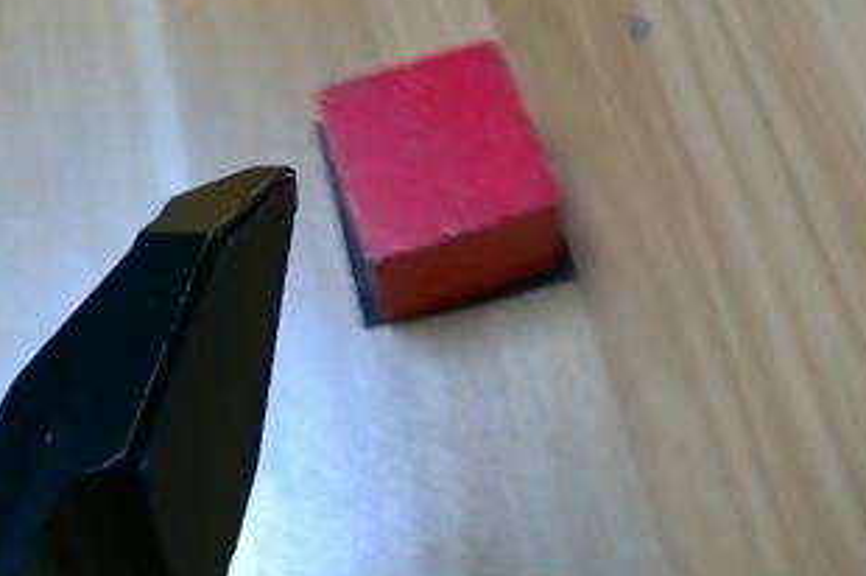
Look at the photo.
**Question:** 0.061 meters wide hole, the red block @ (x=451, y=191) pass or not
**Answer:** yep

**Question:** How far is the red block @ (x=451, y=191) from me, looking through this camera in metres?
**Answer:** The camera is 0.217 meters from the red block @ (x=451, y=191).

